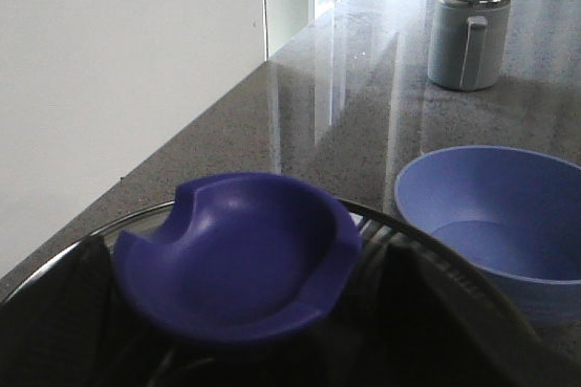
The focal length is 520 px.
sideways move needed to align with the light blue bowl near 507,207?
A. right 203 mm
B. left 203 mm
A.

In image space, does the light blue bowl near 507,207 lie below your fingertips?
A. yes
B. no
B.

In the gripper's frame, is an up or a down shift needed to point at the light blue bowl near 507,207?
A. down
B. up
A.

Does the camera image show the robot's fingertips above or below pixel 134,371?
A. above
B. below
A.

